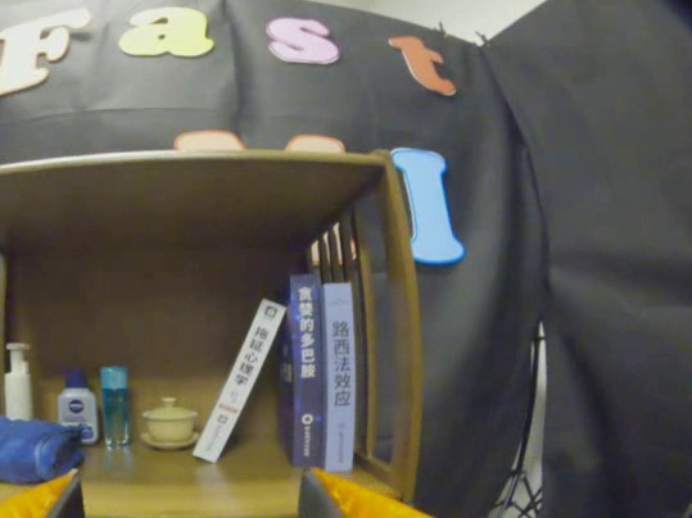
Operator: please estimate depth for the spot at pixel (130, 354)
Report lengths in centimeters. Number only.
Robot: 61.5
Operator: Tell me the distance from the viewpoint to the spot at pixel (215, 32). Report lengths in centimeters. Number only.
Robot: 90.3
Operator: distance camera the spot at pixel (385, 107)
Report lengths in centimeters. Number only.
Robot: 102.2
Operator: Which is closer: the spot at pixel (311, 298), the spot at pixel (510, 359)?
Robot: spot at pixel (311, 298)
